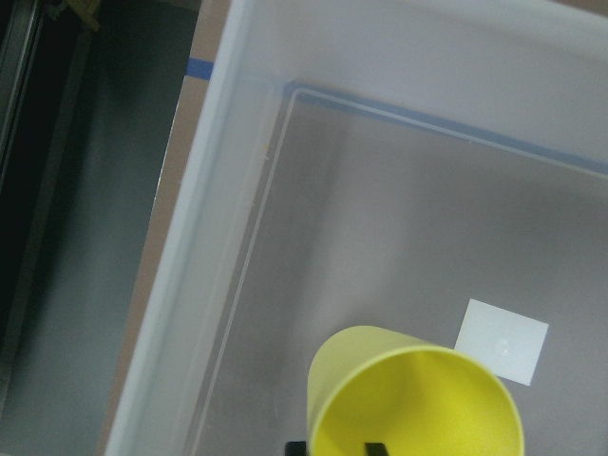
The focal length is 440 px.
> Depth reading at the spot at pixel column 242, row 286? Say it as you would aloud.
Nine inches.
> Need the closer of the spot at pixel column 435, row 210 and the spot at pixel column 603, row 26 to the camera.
The spot at pixel column 603, row 26.
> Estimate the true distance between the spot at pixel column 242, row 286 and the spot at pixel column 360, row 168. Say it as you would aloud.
Four inches.
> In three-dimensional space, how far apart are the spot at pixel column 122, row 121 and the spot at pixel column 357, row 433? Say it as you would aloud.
Thirty-nine inches.
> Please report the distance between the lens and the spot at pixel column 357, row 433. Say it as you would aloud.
Nine inches.
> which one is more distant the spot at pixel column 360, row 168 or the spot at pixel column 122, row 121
The spot at pixel column 122, row 121.
